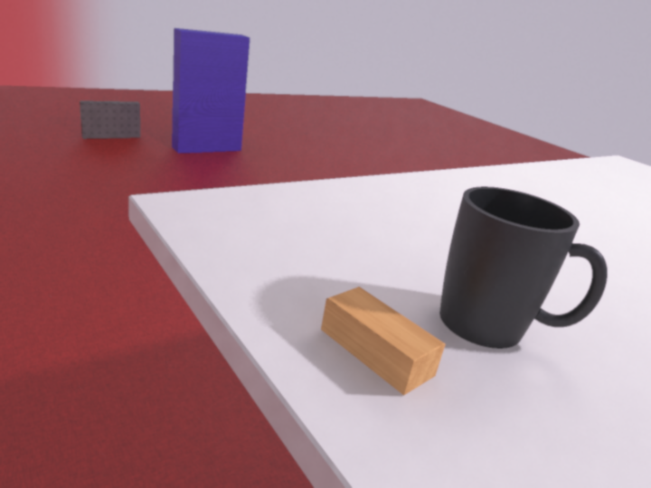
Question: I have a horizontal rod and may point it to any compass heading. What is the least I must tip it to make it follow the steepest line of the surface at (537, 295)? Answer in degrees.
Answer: 85 deg

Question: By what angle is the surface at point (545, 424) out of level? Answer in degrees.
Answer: 0 deg

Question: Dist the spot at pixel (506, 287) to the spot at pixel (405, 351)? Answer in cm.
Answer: 9 cm

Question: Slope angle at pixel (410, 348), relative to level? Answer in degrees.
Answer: 0 deg

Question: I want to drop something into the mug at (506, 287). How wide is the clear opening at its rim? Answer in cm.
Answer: 7 cm

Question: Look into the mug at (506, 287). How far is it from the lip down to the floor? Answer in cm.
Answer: 10 cm

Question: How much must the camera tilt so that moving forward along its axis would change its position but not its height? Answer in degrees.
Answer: 26 deg

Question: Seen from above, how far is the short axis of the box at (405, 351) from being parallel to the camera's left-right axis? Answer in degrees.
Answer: 46 deg

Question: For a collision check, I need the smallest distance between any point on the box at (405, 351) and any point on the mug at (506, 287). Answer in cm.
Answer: 5 cm

